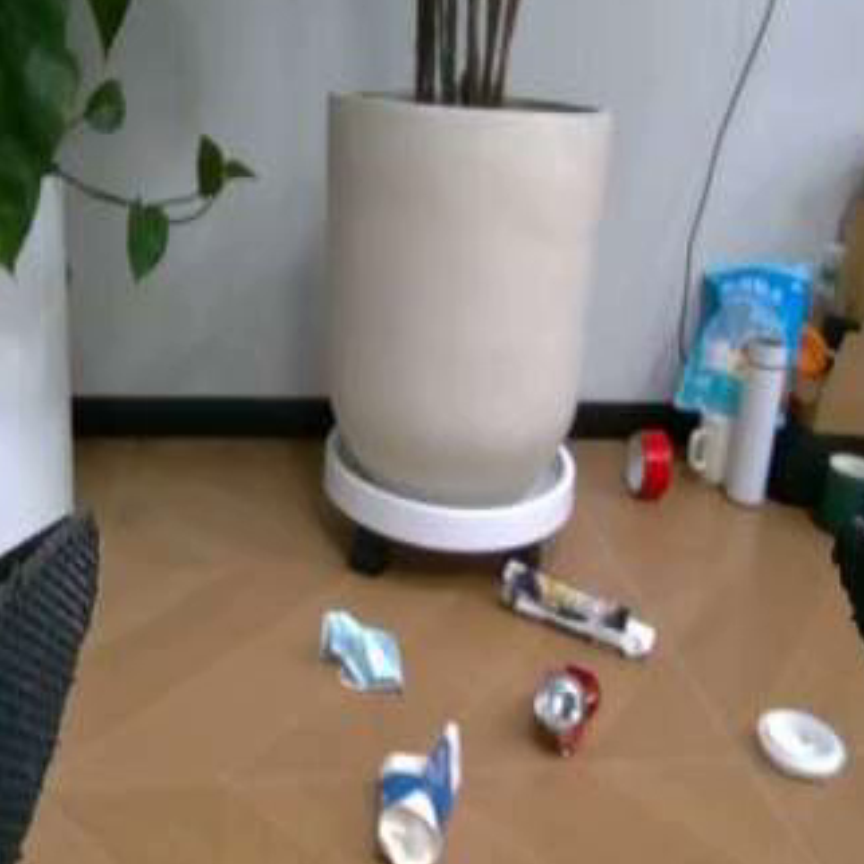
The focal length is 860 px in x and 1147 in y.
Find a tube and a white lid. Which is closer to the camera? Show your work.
Tube: at (575, 607), depth ≈ 116.5 cm
White lid: at (803, 741), depth ≈ 99.7 cm
Compare the depths: 99.7 < 116.5
Answer: white lid
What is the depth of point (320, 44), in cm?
150.7
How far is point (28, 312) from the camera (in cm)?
114.1
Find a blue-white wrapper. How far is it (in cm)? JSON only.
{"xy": [414, 806], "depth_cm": 82.4}
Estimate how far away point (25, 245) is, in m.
1.11
